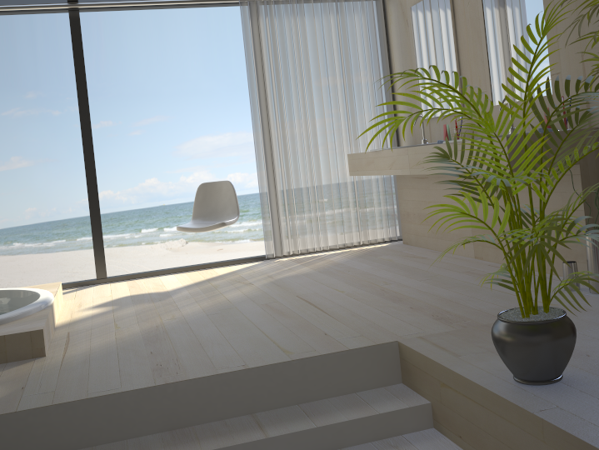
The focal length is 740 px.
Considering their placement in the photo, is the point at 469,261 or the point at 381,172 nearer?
the point at 469,261

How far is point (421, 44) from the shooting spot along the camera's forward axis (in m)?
5.42

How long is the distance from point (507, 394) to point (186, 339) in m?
1.67

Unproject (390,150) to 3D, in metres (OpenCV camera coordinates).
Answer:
(0.62, -0.51, 4.97)

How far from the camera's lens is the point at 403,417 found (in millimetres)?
2733

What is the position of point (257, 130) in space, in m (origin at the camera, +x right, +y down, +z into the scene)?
(-0.32, -0.74, 5.73)

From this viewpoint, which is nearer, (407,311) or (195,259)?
(407,311)

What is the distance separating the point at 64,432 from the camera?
269 centimetres

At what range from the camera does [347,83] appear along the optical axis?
594 centimetres

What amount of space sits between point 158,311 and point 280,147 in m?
2.01

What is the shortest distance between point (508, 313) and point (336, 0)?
4.11 meters

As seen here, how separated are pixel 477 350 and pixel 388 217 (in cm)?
340

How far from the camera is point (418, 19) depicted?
542cm

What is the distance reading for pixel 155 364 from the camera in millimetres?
3075

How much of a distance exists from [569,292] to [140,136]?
46.6 ft

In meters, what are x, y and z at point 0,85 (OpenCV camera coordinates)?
(-5.94, -2.78, 14.68)

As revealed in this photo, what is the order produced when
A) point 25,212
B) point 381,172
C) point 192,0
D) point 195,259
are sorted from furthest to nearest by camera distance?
point 195,259, point 25,212, point 192,0, point 381,172

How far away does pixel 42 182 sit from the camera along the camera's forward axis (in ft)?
49.6

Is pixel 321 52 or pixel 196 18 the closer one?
pixel 321 52

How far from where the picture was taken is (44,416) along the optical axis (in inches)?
105

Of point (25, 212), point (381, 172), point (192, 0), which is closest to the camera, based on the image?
point (381, 172)

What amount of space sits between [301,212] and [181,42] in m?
10.8

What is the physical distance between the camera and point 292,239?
232 inches
